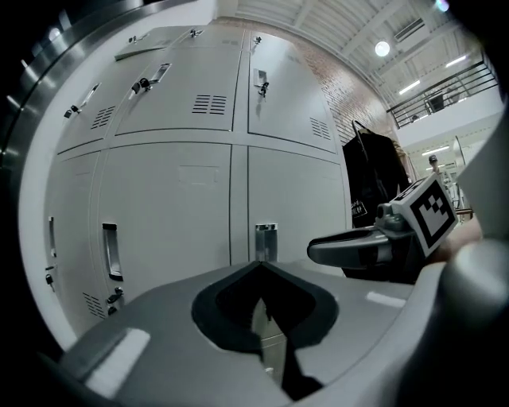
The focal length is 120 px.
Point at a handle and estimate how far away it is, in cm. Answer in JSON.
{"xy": [265, 242], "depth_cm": 20.7}
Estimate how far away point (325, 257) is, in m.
0.14
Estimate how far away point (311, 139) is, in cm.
26.9
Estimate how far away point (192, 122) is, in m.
0.19
